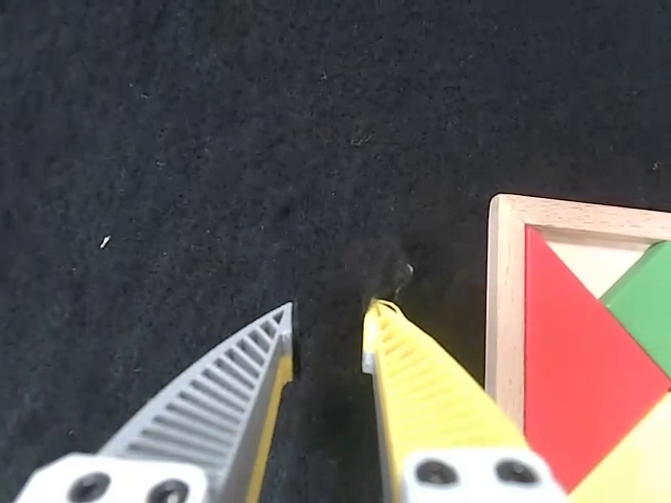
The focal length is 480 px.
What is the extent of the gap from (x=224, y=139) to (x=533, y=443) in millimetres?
138

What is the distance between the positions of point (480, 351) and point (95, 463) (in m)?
0.12

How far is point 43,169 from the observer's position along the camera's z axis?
6.19 inches

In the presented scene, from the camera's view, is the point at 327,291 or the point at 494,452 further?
the point at 327,291

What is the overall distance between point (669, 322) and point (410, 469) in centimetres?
13.0

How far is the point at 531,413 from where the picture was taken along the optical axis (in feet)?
0.48

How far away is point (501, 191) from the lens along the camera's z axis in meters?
0.17

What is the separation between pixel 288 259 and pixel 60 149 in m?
0.08

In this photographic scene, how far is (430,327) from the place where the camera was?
0.16m

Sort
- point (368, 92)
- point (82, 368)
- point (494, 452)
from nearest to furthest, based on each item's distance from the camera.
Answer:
point (494, 452)
point (82, 368)
point (368, 92)

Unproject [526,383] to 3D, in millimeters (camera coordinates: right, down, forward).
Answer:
(63, 43, 148)

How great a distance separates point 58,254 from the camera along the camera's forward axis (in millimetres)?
152

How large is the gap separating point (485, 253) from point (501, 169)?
0.103ft

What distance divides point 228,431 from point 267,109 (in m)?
0.12

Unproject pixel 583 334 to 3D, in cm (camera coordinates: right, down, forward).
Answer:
(8.2, 2.8, 15.2)

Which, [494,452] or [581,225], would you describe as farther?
[581,225]

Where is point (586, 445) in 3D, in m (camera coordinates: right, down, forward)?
(0.080, 0.061, 0.146)

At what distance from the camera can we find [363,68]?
0.568 ft

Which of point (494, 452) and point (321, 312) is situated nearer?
point (494, 452)

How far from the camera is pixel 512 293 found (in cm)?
15.4

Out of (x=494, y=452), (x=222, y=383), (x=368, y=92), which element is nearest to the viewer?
(x=494, y=452)

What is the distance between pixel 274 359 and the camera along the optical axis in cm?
11.1

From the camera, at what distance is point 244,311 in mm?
152
